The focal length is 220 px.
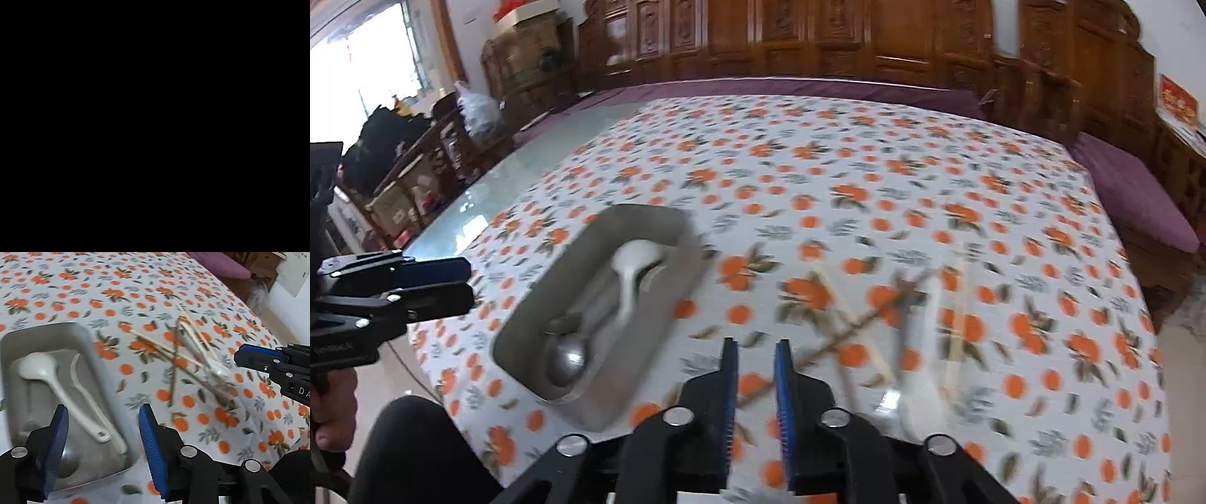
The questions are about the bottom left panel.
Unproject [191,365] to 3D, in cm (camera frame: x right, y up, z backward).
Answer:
(6.2, 2.0, -37.6)

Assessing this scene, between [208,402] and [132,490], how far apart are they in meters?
0.176

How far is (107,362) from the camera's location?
1.070 feet

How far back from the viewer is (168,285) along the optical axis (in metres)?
0.536

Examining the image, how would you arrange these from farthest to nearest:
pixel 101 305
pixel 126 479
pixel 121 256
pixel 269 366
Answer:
pixel 121 256
pixel 101 305
pixel 126 479
pixel 269 366

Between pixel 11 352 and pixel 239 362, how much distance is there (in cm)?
28.8

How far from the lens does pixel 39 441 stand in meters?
0.083

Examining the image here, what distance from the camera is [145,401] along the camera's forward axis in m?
0.305

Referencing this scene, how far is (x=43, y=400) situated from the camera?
0.251 m

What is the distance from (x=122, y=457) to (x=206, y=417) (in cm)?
13.9

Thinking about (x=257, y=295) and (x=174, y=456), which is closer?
(x=174, y=456)

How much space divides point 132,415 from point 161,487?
0.690 ft

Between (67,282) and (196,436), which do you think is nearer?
(196,436)

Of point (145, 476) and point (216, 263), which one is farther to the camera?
point (216, 263)

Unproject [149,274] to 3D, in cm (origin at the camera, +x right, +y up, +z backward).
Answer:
(-0.6, 27.8, -55.1)

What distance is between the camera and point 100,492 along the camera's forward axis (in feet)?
0.703

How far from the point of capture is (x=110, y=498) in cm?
21.4

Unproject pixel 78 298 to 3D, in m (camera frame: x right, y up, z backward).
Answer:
(-0.150, 0.160, -0.400)

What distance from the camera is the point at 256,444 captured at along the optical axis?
0.318 m

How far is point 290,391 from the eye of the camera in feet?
0.574

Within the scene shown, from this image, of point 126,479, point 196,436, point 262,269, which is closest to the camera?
point 126,479

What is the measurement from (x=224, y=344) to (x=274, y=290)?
1692 mm

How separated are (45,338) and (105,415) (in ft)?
0.448
